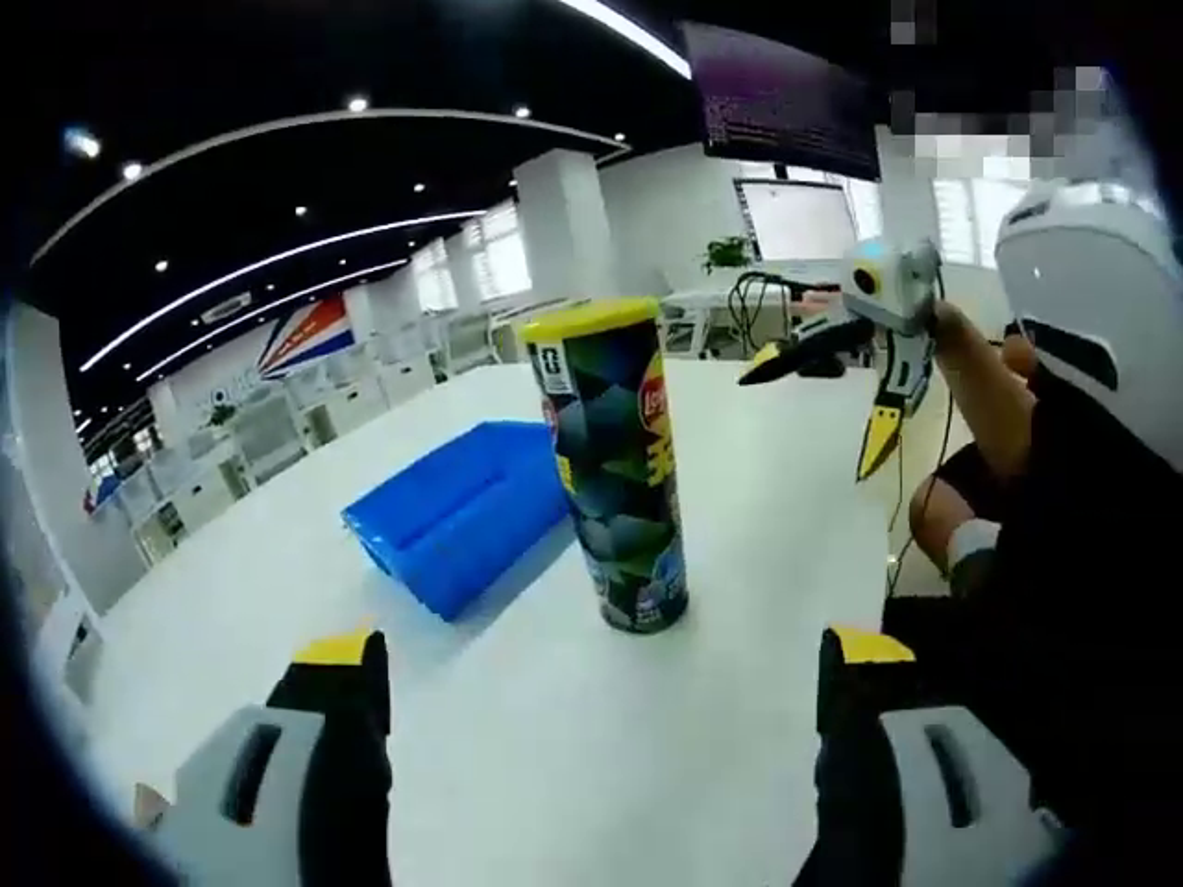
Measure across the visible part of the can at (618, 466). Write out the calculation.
Actual size ~ 6.1 cm
Opposite edges: (559, 472), (675, 461)
Size in pixels = sqrt((675 - 559)**2 + (472 - 461)**2) = 117 px
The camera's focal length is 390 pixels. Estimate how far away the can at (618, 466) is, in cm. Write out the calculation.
Distance from the camera = focal length * actual size / size in pixels = 390 * 6.1 / 117 = 20.3 cm
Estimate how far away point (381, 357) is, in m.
2.25
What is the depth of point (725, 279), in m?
2.51
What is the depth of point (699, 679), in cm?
20.8
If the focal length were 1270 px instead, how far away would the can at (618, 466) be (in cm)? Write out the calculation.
Distance from the camera = focal length * actual size / size in pixels = 1270 * 6.1 / 117 = 66.2 cm
